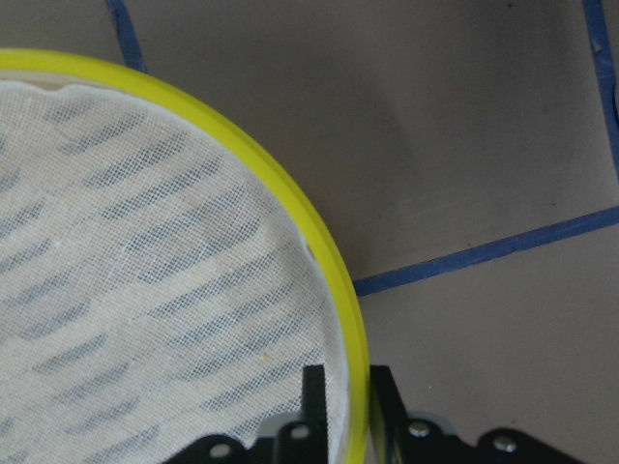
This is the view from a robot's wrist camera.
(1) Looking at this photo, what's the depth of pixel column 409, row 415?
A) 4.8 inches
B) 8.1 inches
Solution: A
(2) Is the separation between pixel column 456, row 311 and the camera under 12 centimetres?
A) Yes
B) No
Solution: B
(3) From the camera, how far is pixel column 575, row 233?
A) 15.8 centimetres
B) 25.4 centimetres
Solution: B
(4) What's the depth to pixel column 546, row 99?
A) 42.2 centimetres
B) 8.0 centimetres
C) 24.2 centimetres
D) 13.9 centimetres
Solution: C
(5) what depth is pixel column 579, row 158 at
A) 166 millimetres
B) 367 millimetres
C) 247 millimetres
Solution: C
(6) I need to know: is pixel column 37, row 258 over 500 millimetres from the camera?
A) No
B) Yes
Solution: A
